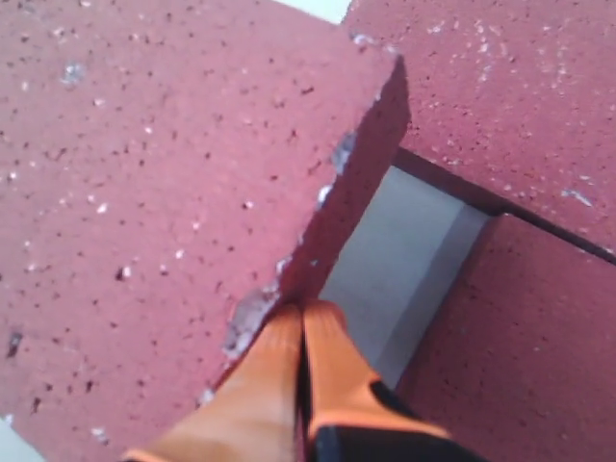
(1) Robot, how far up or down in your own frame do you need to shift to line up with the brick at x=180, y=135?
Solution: up by 1.9 inches
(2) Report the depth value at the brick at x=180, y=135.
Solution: 4.7 inches
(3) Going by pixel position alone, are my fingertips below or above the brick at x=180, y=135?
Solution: below
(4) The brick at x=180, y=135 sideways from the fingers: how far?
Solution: left by 1.2 inches
